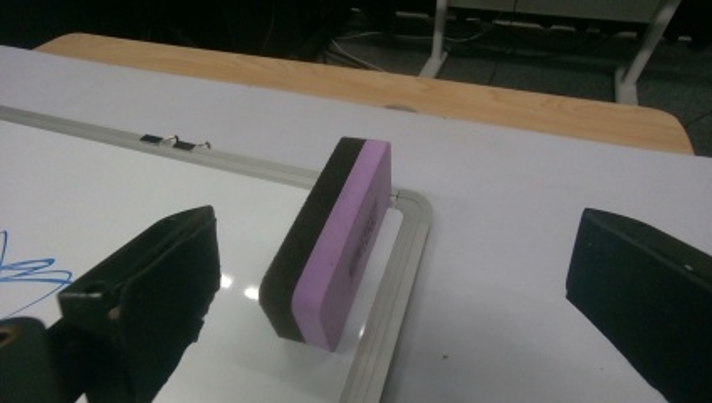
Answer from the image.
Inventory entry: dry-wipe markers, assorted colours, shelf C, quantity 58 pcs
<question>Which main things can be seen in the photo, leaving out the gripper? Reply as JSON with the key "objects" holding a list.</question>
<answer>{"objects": ["whiteboard", "eraser", "blue marker scribble", "table"]}</answer>
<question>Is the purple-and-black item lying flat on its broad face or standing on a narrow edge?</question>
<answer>Standing on a narrow edge</answer>
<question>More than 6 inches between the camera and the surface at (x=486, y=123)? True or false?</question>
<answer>true</answer>
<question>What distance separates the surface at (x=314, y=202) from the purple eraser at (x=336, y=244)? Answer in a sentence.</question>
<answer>distance from the surface at (x=314, y=202) to the purple eraser at (x=336, y=244) is roughly 1.1 inches</answer>
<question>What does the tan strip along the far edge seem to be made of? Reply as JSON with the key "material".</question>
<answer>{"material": "wood"}</answer>
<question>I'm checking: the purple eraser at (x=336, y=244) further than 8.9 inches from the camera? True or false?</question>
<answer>false</answer>
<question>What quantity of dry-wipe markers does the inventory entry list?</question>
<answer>The entry lists 58 pcs of dry-wipe markers.</answer>
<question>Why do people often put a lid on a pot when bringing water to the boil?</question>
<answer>A lid keeps the heat in, so the water boils sooner.</answer>
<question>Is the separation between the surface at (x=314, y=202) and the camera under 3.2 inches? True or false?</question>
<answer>false</answer>
